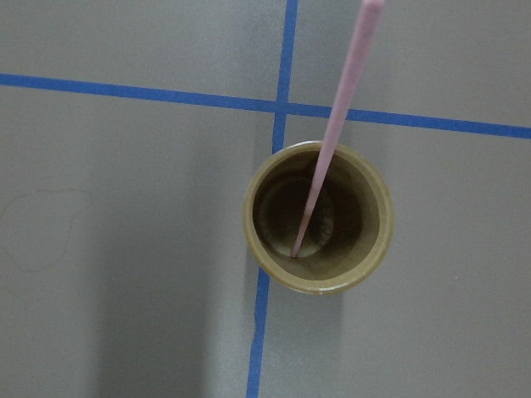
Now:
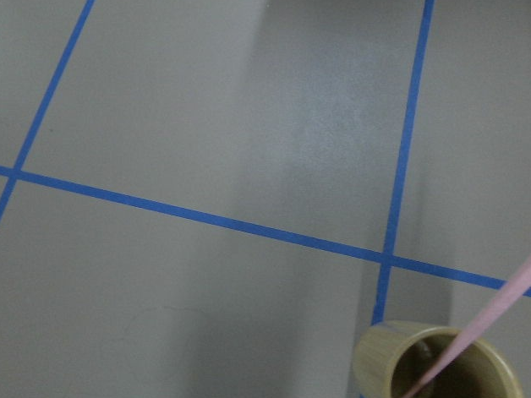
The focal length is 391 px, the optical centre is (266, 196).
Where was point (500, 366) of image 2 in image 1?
[369, 174]
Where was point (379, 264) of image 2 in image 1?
[273, 114]
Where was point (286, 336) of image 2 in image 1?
[180, 202]
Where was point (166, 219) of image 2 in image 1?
[27, 93]
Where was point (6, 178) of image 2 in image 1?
out of view
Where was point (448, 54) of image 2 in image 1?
out of view
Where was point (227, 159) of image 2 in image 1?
[90, 13]
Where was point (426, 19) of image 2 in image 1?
out of view
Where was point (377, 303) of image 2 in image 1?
hidden
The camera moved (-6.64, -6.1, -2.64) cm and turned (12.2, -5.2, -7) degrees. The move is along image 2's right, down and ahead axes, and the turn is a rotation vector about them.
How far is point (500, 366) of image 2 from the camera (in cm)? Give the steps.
Match in image 1: (369, 174)
Lens distortion: small
With the camera's turn undone = (369, 174) rotated by (-12.2, 5.2, 7) degrees = (407, 274)
Shift in x = 407 - 500 = -93 px
Pixels from centre = 407 - 266 = 141 px
Depth = (focal length * move right - pixels from centre * move ahead) / shift = (391 * (-6.64) - 141 * (-2.64)) / (-93) = (-2596.24 - (-372.24)) / (-93) = -2224 / (-93) = 23.9 cm
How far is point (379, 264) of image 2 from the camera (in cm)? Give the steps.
Match in image 1: (273, 114)
Lens distortion: small
With the camera's turn undone = (273, 114) rotated by (-12.2, 5.2, 7) degrees = (313, 202)
Shift in x = 313 - 379 = -66 px
Pixels from centre = 313 - 266 = 47 px
Depth = (focal length * move right - pixels from centre * move ahead) / shift = (391 * (-6.64) - 47 * (-2.64)) / (-66) = (-2596.24 - (-124.08)) / (-66) = -2472.16 / (-66) = 37.5 cm
